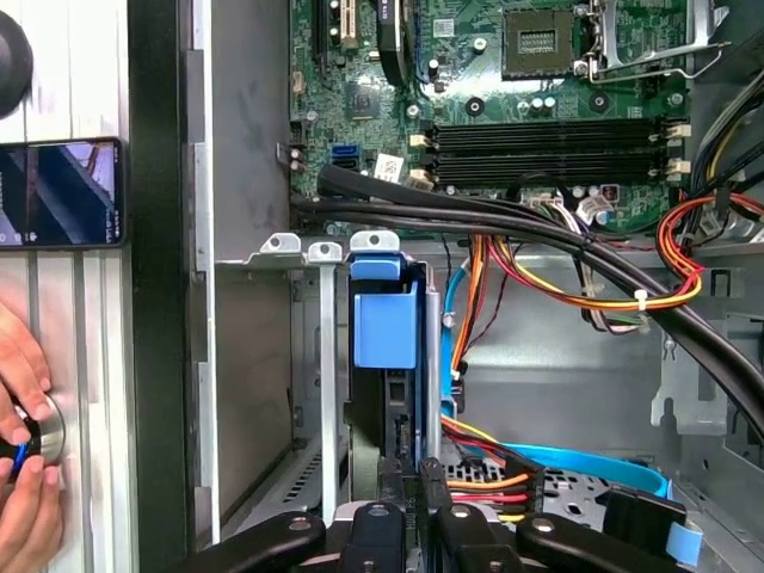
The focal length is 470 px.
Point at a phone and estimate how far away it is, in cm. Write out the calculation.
Location: (62, 188)
Edge pixels: (63, 141), (63, 247)
Size in the image = 247 − 141 = 106 px
Physical size ≈ 7.8 cm
Distance from the camera = focal length × physical size / size in the image = 470 × 7.8 / 106 = 34.6 cm
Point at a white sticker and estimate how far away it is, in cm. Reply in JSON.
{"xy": [388, 167], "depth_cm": 23.7}
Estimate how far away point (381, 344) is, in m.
0.167
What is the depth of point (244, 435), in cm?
23.9
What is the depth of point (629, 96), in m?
0.284
